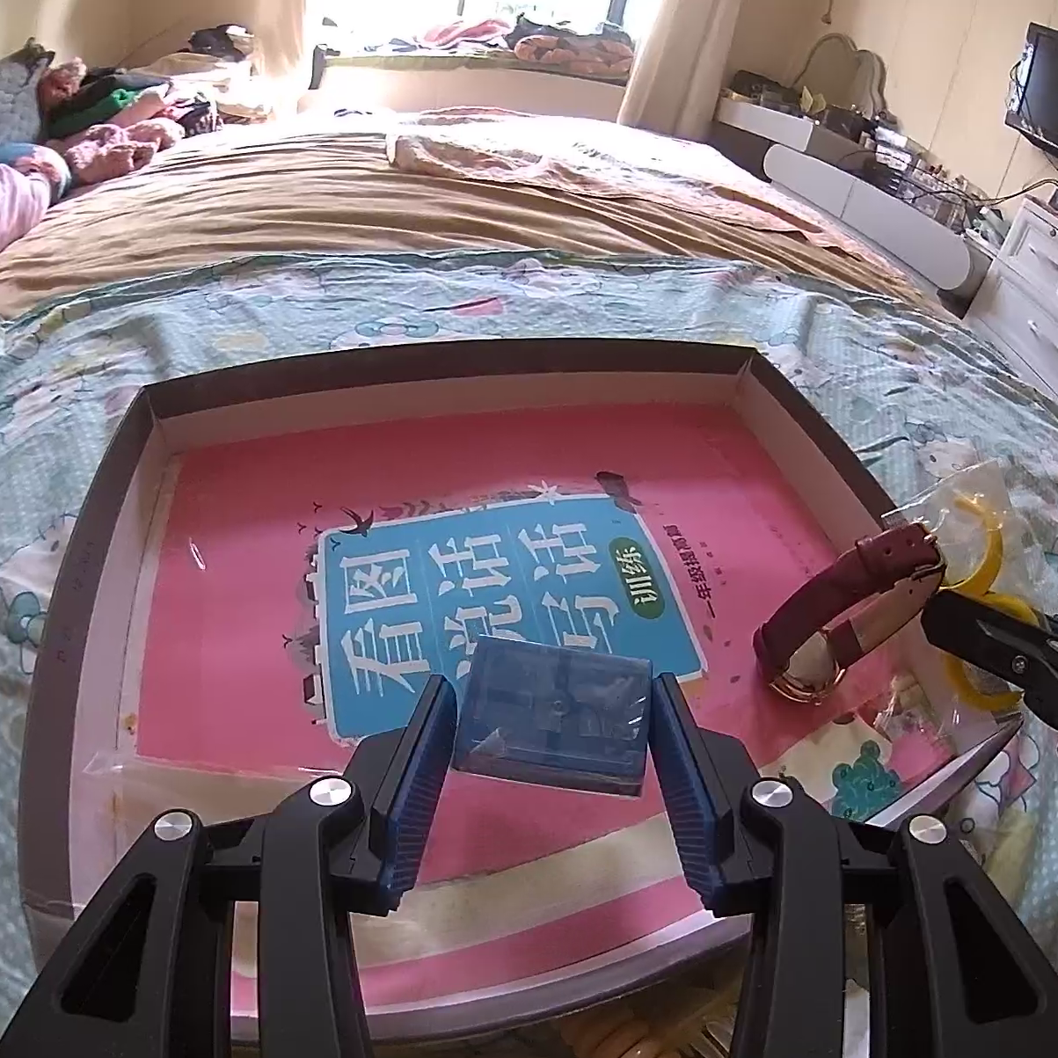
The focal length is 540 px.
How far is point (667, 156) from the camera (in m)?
0.965
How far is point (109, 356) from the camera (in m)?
0.255
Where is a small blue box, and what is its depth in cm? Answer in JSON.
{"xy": [550, 716], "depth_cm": 11.3}
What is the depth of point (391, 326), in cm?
30.2
